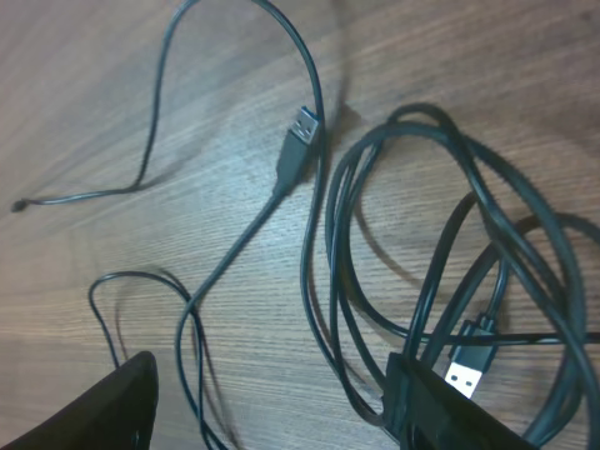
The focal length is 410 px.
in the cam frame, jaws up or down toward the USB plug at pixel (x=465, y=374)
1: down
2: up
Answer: 1: down
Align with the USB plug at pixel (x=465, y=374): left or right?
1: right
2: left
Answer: 1: right
